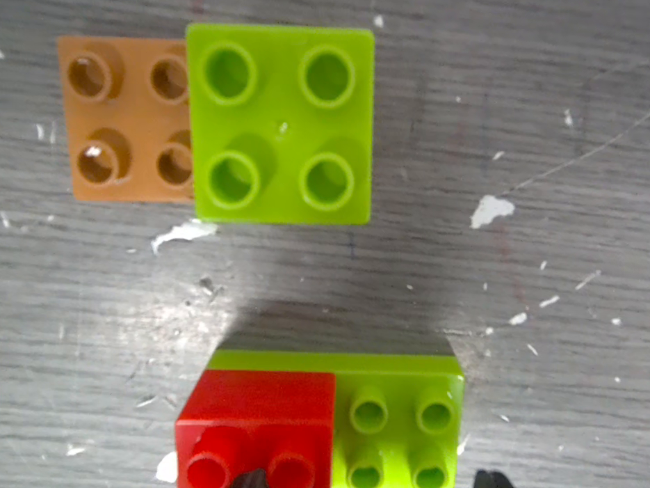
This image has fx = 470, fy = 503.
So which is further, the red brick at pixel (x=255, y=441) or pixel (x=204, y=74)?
the red brick at pixel (x=255, y=441)
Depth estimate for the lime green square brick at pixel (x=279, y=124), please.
about 8 cm
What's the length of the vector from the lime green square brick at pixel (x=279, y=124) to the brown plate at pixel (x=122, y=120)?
about 4 cm
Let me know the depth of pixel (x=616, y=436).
about 12 cm
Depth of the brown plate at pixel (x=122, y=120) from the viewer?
about 10 cm
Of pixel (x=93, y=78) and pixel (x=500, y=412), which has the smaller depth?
pixel (x=93, y=78)
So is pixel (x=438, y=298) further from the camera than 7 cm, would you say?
yes
